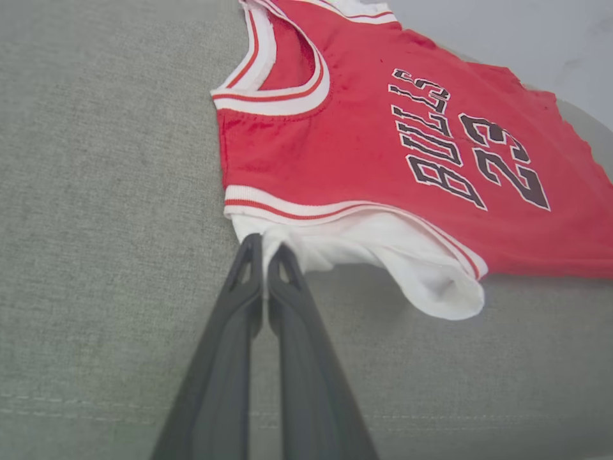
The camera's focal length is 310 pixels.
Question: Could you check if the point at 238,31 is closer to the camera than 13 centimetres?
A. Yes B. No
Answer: B. No

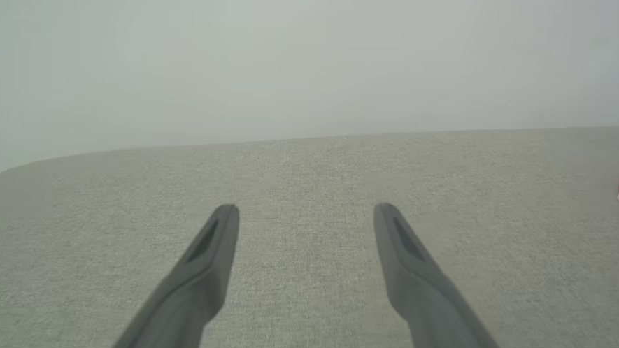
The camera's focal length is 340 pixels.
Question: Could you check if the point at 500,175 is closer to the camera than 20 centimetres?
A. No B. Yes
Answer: A. No

